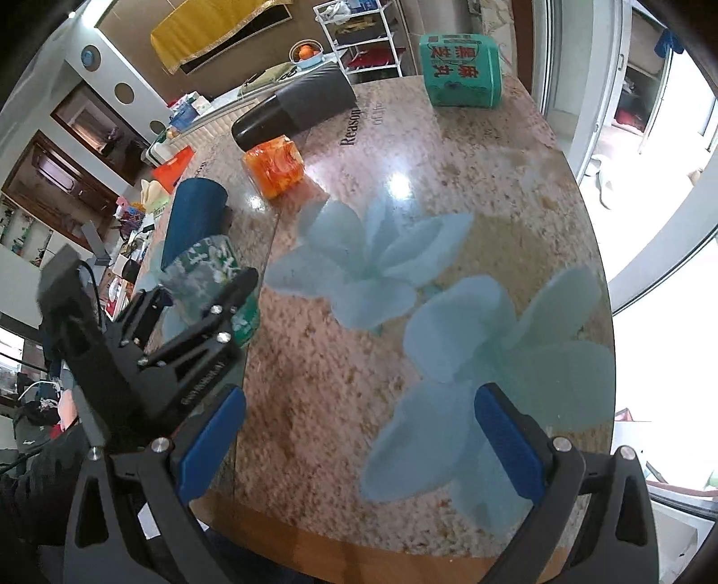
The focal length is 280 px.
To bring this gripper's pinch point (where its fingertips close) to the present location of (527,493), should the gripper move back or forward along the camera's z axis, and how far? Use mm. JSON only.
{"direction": "back", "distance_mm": 71}

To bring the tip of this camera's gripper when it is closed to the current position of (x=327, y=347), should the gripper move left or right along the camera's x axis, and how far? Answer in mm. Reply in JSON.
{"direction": "left", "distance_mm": 29}

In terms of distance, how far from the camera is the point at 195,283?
16.6 centimetres

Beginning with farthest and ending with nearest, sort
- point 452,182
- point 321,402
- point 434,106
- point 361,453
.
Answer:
point 434,106
point 452,182
point 321,402
point 361,453

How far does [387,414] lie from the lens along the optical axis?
0.19 meters

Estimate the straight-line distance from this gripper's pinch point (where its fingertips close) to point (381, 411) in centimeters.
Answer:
8.0

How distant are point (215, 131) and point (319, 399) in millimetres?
2298

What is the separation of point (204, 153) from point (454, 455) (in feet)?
2.10

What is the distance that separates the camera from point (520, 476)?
2.58 inches

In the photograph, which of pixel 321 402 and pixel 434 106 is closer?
pixel 321 402

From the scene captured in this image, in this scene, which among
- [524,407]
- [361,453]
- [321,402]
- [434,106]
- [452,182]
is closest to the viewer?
[524,407]

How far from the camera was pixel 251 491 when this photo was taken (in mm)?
202

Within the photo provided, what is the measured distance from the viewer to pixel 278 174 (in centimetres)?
26.3

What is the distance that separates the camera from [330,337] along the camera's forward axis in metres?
0.23

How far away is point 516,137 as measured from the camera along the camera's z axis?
23.7 centimetres

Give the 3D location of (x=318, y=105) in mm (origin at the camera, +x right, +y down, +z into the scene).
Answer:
(-58, -270, 296)

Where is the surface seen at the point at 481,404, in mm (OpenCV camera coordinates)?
(50, 42, 103)

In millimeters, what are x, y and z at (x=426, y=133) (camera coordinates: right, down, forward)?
(77, -204, 272)

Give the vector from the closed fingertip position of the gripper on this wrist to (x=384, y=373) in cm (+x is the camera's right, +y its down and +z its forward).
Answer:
(1.6, 1.4, 7.6)

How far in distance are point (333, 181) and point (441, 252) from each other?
0.15 metres

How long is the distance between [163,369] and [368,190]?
0.797 feet

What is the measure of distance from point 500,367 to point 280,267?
21.9 cm

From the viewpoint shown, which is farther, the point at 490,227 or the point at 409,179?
the point at 409,179

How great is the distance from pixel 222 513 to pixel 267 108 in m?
0.50

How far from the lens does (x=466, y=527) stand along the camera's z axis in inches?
5.73

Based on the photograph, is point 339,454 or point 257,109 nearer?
point 339,454

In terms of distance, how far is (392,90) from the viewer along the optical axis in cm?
32.5
